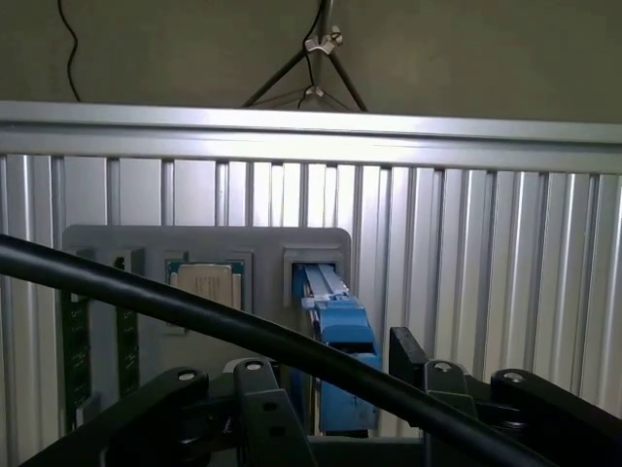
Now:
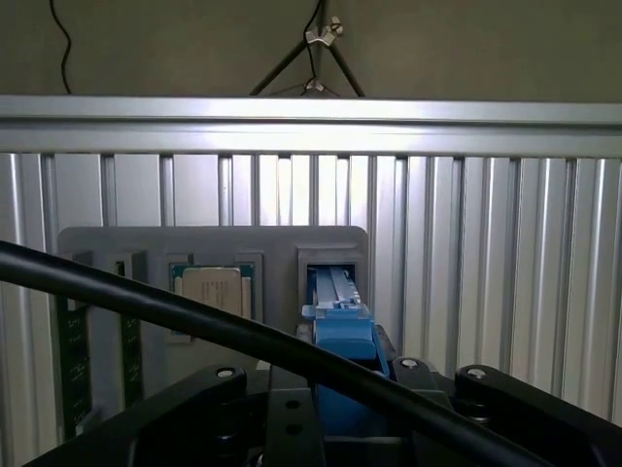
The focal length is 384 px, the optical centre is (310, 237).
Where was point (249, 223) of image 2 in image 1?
[243, 224]
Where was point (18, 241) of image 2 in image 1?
[28, 237]
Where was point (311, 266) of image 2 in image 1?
[298, 264]
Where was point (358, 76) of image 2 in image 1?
[356, 83]
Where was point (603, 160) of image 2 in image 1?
[573, 174]
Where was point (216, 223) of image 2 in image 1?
[212, 223]
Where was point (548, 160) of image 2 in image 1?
[523, 173]
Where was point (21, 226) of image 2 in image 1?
[31, 223]
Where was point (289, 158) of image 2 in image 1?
[281, 165]
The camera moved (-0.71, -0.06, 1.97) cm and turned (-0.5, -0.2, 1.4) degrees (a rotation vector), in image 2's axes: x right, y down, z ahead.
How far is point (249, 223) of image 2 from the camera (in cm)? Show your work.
Same point in image 1: (243, 224)
Lens distortion: small
Without the rotation = (243, 224) rotated by (0.5, 0.2, -1.4) degrees = (244, 222)
Parallax in x = 244 - 249 = -5 px, too small to triangulate
Depth: about 25.9 cm
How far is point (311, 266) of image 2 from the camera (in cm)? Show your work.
Same point in image 1: (298, 264)
Lens distortion: small
Without the rotation = (298, 264) rotated by (0.5, 0.2, -1.4) degrees = (300, 261)
Parallax in x = 300 - 311 = -11 px
Pixels from centre = 300 - 310 = -10 px
Depth = (focal length * move right - pixels from centre * move ahead) / parallax = (384 * (-0.71) - (-10) * 1.97) / (-11) = (-272.64 - (-19.7)) / (-11) = -252.94 / (-11) = 23.0 cm
